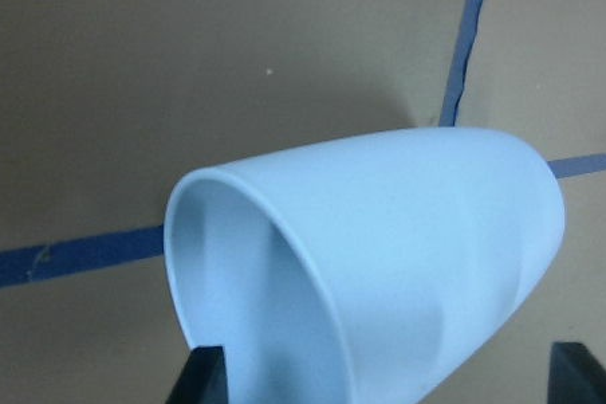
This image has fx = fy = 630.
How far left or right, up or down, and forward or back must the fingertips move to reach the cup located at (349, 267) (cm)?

1.0cm to the left; 3.2cm up; 2.2cm back

